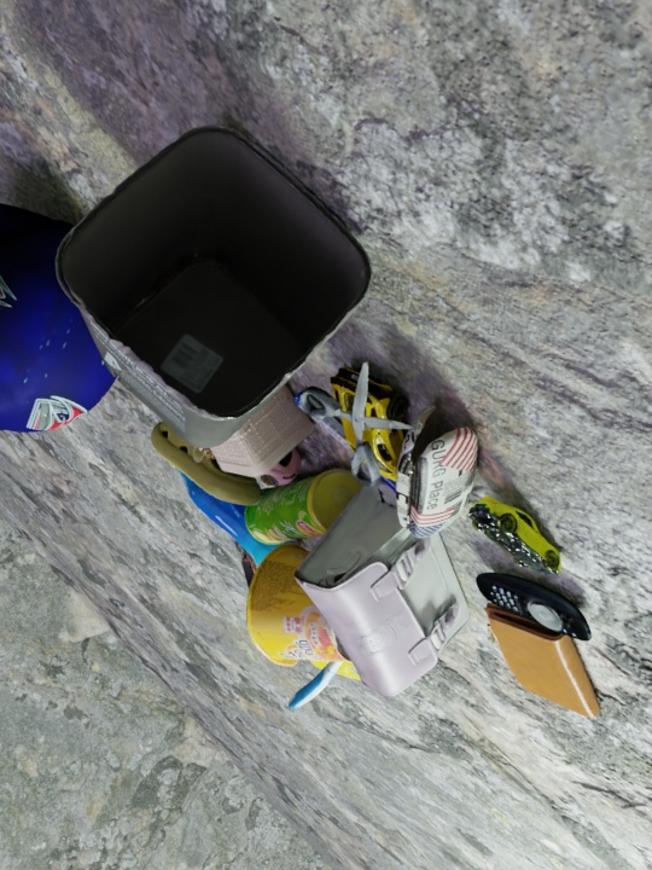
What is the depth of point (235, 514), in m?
1.425
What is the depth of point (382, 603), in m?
1.120
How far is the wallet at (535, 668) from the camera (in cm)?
116.5
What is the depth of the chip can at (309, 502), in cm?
127.7
